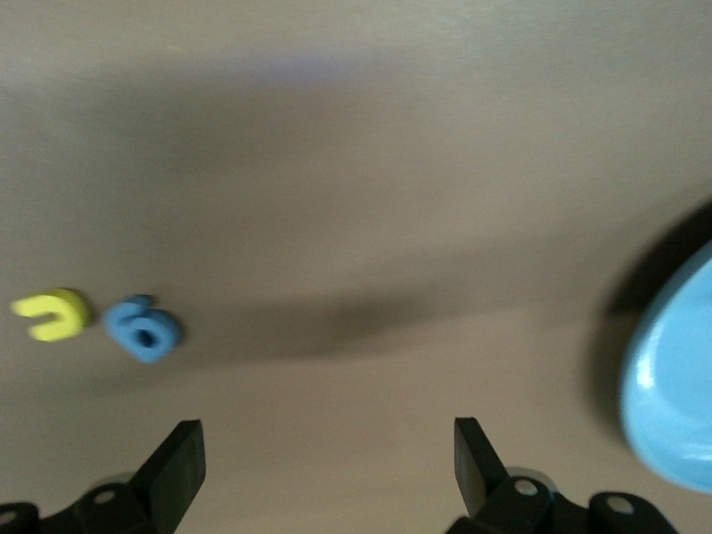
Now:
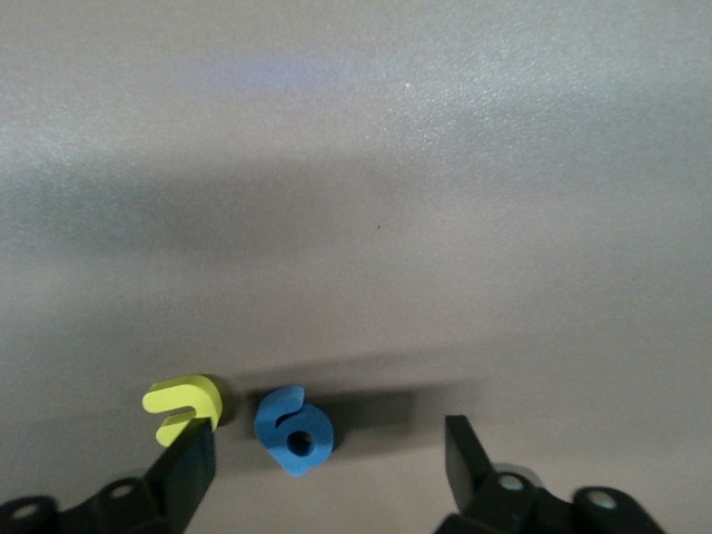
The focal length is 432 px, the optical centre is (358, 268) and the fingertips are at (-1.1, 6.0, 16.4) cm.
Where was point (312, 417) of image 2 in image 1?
[154, 320]
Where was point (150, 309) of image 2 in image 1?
[9, 238]
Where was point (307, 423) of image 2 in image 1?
[149, 324]
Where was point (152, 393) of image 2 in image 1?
[18, 302]
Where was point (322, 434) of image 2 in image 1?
[164, 332]
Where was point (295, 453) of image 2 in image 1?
[144, 345]
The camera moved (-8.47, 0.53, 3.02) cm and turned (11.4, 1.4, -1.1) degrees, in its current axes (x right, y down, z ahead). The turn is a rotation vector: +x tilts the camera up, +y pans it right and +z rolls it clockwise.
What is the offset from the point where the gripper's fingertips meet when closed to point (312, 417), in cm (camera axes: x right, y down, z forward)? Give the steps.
In image 1: (154, 320)
Lens distortion: small
With the camera's turn undone = (154, 320) rotated by (-11.4, -1.4, 1.1) degrees = (129, 407)
Disparity in x = 129 - 312 = -183 px
Pixels from centre = 129 - 358 = -229 px
Depth = (focal length · move right - pixels from centre · move ahead) / disparity = (432 · (-8.47) - (-229) · 3.02) / (-183) = (-3659.04 - (-691.58)) / (-183) = -2967.46 / (-183) = 16.2 cm
Right of the camera = (x - centre x) · depth / focal length = (312 - 358) · 16.2 / 432 = -1.7 cm
Down from the camera = (y - centre y) · depth / focal length = (417 - 268) · 16.2 / 432 = 5.6 cm
Offset = (right, down, depth) - fingertips = (-1.7, 5.6, 16.2) - (-1.1, 6.0, 16.4) = (-0.6, -0.4, -0.2) cm
Is that point where the fingertips would close? yes
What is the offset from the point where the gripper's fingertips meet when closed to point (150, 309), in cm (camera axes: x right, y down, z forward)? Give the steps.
In image 1: (9, 238)
Lens distortion: small
With the camera's turn undone = (9, 238) rotated by (-11.4, -1.4, 1.1) degrees = (-11, 318)
Disparity in x = -11 - 150 = -161 px
Pixels from centre = -11 - 358 = -369 px
Depth = (focal length · move right - pixels from centre · move ahead) / disparity = (432 · (-8.47) - (-369) · 3.02) / (-161) = (-3659.04 - (-1114.38)) / (-161) = -2544.66 / (-161) = 15.8 cm
Right of the camera = (x - centre x) · depth / focal length = (150 - 358) · 15.8 / 432 = -7.6 cm
Down from the camera = (y - centre y) · depth / focal length = (309 - 268) · 15.8 / 432 = 1.5 cm
Offset = (right, down, depth) - fingertips = (-7.6, 1.5, 15.8) - (-1.1, 6.0, 16.4) = (-6.5, -4.5, -0.6) cm
Is that point where the fingertips would close? no
